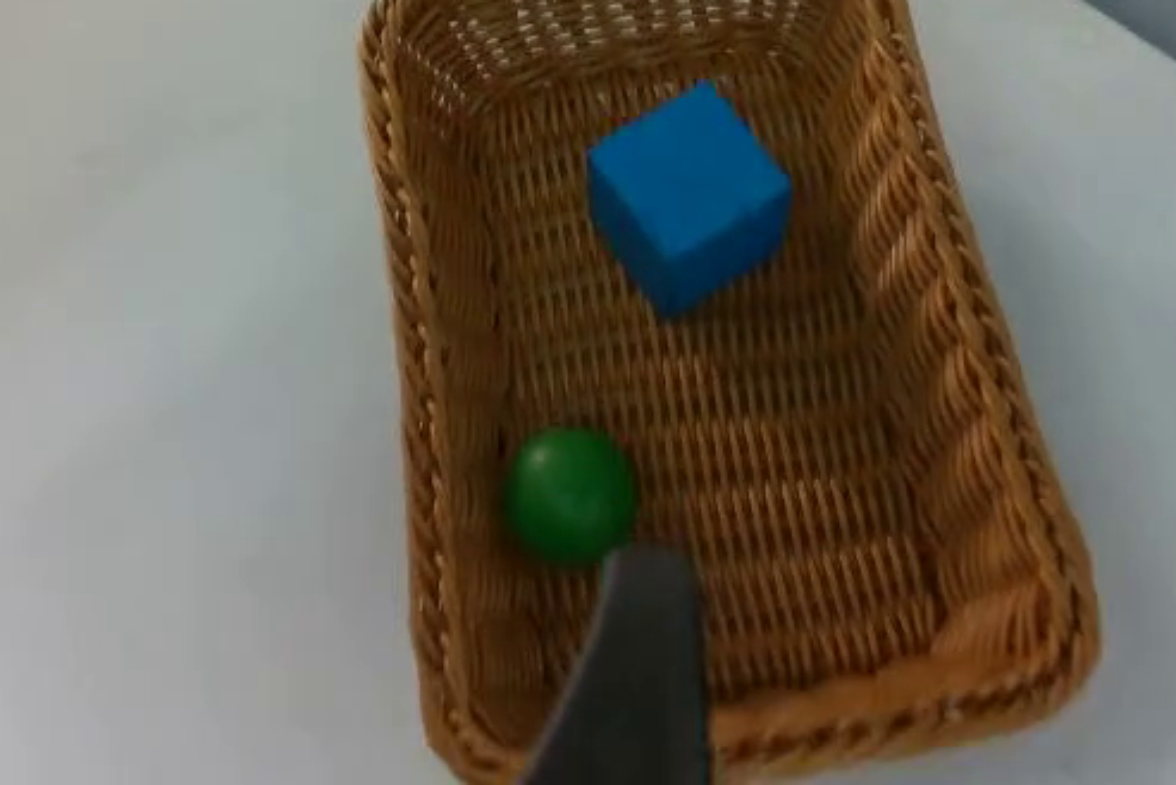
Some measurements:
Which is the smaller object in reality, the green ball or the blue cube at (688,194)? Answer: green ball
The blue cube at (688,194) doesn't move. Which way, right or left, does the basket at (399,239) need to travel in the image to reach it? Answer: right
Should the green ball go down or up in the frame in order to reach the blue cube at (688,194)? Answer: up
